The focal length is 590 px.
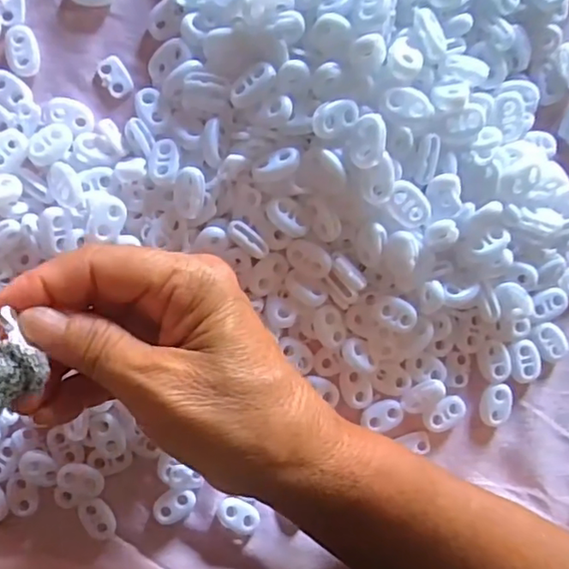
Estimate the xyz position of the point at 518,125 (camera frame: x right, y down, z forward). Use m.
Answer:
(0.108, -0.072, 0.303)

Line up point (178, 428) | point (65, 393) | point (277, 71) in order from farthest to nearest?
point (277, 71)
point (65, 393)
point (178, 428)

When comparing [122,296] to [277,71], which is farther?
[277,71]

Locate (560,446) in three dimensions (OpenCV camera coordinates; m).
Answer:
(0.144, 0.087, 0.318)

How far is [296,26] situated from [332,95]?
1.25 inches

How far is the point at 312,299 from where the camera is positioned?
0.283 m

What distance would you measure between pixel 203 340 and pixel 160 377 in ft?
0.065

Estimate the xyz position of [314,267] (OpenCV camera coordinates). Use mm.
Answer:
(13, -6, 283)

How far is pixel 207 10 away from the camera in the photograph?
0.945 feet

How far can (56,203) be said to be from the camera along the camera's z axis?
0.272 metres

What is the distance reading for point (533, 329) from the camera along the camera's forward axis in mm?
314

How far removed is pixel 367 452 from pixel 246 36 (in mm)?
185

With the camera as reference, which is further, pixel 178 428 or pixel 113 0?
pixel 113 0

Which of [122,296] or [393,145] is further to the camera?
[393,145]

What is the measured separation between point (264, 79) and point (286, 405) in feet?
0.477

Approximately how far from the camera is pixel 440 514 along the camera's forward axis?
0.231 metres

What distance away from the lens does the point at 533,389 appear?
0.318m

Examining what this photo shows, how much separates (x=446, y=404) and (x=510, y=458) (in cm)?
4.7

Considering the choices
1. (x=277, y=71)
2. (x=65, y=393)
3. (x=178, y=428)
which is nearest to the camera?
(x=178, y=428)

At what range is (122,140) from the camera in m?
0.286

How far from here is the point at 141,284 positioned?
209 millimetres

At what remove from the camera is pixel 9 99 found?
278 mm

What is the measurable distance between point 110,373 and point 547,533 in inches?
7.87
